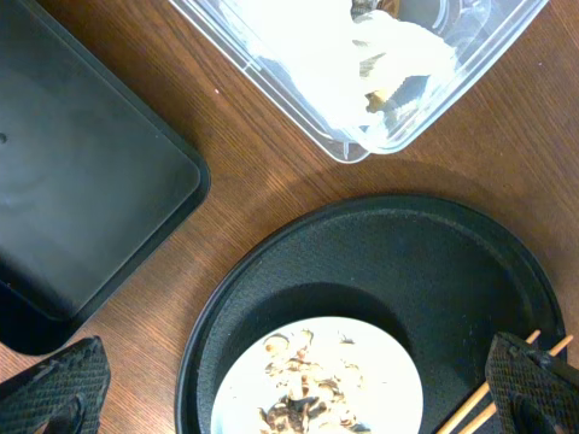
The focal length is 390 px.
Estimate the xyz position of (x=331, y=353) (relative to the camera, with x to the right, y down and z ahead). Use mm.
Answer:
(36, 118, 335)

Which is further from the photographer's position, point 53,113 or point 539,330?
point 539,330

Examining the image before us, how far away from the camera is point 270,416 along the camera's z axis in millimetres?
332

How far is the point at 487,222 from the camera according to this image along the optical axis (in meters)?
0.34

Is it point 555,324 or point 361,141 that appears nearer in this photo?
point 361,141

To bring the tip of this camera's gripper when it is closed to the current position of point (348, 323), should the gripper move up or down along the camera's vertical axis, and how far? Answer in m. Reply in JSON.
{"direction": "down", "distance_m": 0.058}

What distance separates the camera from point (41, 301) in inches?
12.09

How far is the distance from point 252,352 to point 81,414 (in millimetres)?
252

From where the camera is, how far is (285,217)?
0.33m

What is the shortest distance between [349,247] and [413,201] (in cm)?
6.8

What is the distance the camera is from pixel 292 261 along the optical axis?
1.083ft

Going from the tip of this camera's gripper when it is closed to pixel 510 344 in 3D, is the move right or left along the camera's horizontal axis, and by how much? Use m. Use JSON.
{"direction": "right", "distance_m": 0.047}

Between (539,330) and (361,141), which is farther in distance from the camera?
(539,330)

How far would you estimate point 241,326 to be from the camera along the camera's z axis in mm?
333

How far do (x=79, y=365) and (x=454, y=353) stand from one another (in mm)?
361

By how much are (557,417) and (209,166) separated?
278 mm

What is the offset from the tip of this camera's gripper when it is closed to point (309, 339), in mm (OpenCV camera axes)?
(15, 70, 236)

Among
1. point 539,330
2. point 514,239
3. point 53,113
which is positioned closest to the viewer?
point 53,113

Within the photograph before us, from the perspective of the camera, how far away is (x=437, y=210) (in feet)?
1.11

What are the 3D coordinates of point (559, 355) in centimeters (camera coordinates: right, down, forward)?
(27.0, 13.8, 37.9)

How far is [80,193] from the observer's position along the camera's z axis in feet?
0.98

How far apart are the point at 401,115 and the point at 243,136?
12.2 centimetres

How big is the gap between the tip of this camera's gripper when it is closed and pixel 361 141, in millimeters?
230

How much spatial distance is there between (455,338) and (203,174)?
27.5 cm

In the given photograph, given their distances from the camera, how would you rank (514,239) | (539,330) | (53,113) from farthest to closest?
(539,330) > (514,239) > (53,113)

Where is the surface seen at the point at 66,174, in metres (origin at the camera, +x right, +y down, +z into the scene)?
(-0.166, -0.032, 0.297)

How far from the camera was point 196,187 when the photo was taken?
0.31 m
